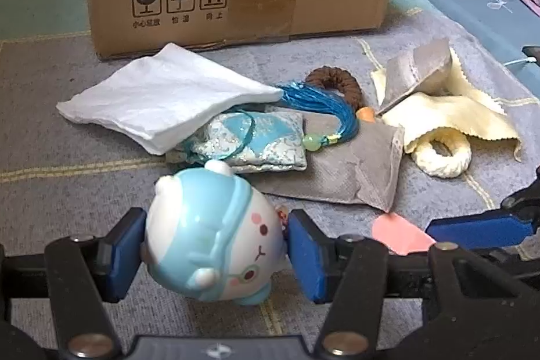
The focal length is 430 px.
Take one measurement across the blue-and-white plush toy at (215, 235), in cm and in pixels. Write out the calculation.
True size ≈ 4.1 cm
Edges: (197, 299), (233, 174)
Size in pixels = √((233 − 197)² + (299 − 174)²) = 130 px
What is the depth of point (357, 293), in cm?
7.5
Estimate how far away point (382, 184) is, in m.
0.208
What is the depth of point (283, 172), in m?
0.223
